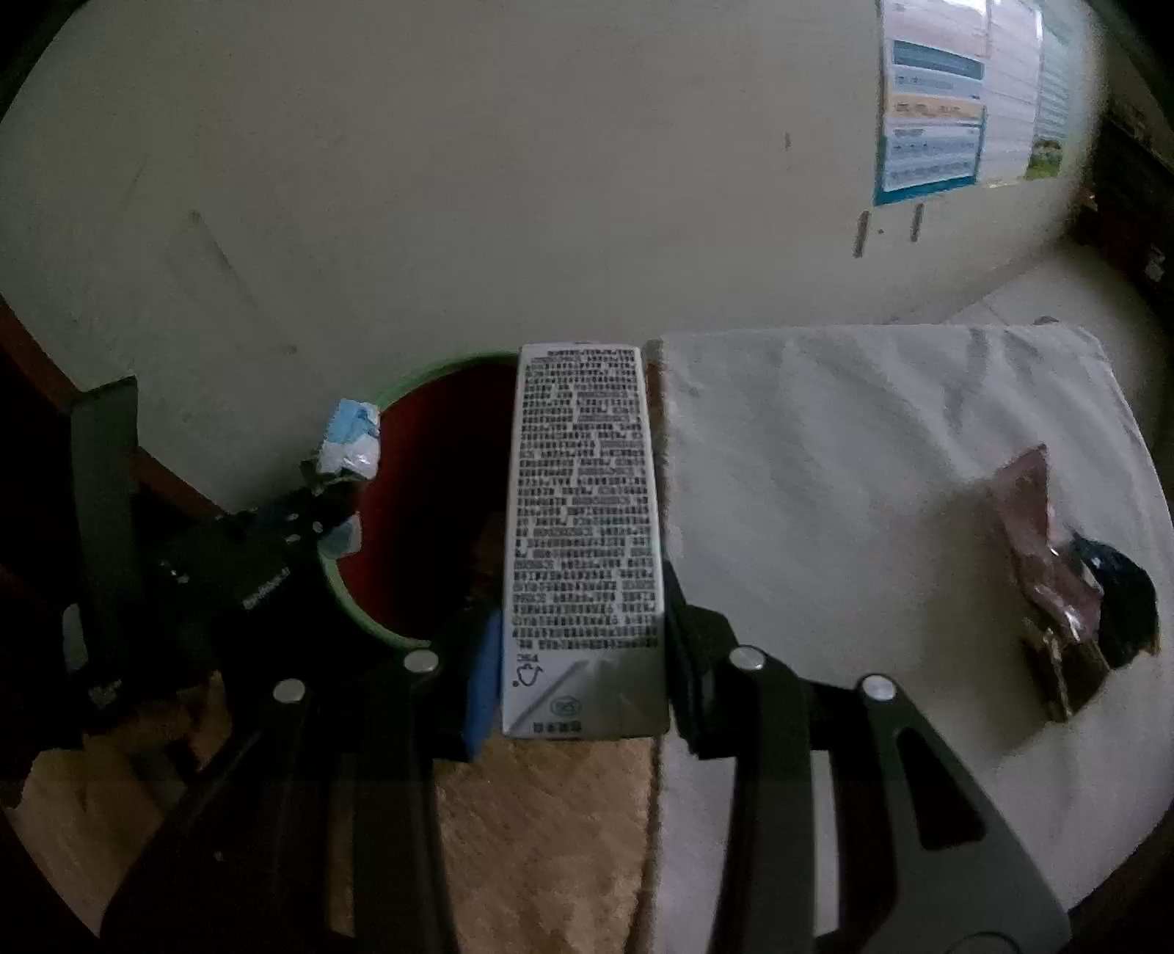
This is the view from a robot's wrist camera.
**Question:** How far back from the lens is the white carton?
(1) 10.0 cm
(2) 6.0 cm
**Answer:** 1

**Question:** How broad is the white carton?
(1) 2.2 cm
(2) 3.6 cm
**Answer:** 2

**Question:** What's the 3D distance the white cloth located at (829, 461) to the white carton located at (585, 588)?
(1) 23.3 cm
(2) 35.2 cm
**Answer:** 1

**Question:** What's the camera depth reading for the white cloth?
(1) 26.6 cm
(2) 52.5 cm
**Answer:** 1

